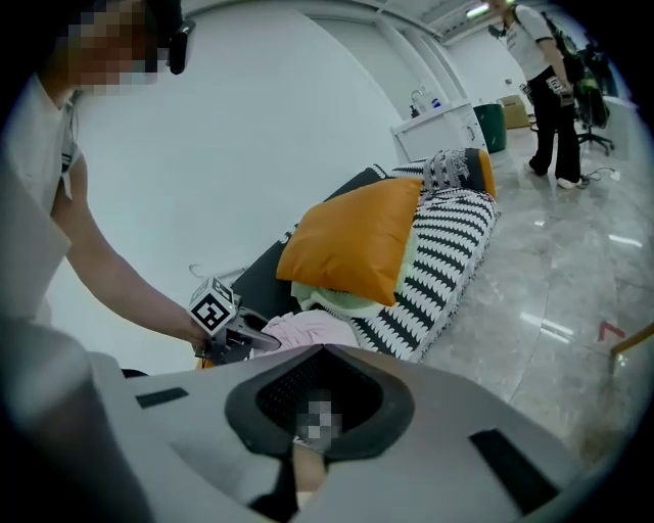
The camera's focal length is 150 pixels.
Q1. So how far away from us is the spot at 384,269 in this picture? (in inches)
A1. 12.0 inches

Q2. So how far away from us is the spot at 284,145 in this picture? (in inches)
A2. 27.4 inches

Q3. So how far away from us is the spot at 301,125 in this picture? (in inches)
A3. 27.6 inches

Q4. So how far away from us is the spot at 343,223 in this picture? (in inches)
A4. 15.8 inches

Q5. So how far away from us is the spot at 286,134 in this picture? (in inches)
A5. 26.9 inches

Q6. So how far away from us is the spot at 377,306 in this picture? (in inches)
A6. 16.4 inches

